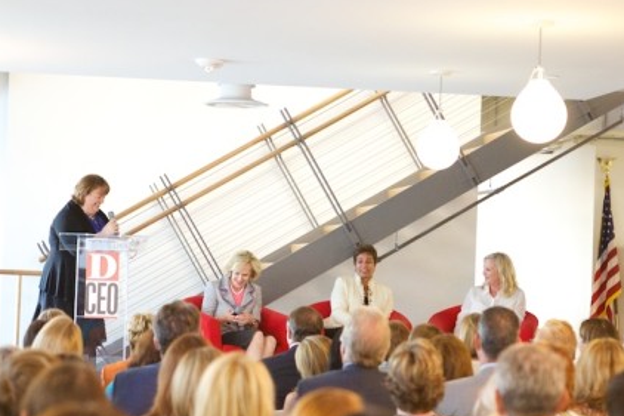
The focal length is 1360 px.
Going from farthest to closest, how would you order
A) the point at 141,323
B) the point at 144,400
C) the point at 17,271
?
the point at 17,271 → the point at 141,323 → the point at 144,400

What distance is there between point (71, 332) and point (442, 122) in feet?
16.2

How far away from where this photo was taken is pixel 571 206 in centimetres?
1447

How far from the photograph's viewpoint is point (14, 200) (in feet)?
42.4

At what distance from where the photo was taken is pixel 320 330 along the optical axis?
7.39 m

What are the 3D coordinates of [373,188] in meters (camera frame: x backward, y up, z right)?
(-13.12, 0.19, 0.59)

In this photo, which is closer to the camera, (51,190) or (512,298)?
(512,298)

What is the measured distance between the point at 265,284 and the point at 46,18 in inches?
172

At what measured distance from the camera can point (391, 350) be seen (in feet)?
23.2

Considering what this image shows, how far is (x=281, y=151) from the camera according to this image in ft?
42.3

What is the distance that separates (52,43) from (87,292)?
207cm

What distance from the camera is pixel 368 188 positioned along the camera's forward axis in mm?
13117

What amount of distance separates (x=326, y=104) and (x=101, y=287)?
5.27 metres

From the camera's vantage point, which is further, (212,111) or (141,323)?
(212,111)

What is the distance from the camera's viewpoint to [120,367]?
23.6ft

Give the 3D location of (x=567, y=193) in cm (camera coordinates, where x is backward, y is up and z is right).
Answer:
(-1457, 16, 273)

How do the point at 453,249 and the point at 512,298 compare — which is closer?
the point at 512,298

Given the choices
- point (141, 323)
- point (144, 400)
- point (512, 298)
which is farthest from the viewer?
point (512, 298)

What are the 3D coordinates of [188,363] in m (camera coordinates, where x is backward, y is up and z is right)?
(-4.07, -0.47, -0.37)

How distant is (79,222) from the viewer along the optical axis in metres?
9.36

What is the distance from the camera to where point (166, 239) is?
1296 cm

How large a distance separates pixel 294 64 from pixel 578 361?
5.42m

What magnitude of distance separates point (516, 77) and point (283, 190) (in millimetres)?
3356
